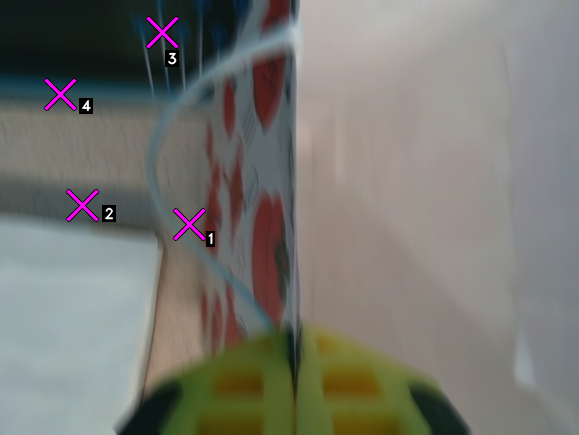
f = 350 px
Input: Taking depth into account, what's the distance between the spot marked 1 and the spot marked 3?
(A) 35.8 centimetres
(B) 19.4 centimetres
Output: (B)
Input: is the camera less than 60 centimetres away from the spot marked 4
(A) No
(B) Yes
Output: (B)
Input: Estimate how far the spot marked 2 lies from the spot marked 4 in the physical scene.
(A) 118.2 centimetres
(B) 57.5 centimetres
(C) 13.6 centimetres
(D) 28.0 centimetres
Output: (C)
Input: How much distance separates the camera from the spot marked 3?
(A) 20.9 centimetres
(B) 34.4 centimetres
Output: (B)
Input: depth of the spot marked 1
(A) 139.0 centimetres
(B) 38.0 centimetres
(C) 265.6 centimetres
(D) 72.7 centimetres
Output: (B)
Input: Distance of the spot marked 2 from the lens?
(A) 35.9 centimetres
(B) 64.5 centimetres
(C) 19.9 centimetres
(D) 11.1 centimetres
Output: (A)
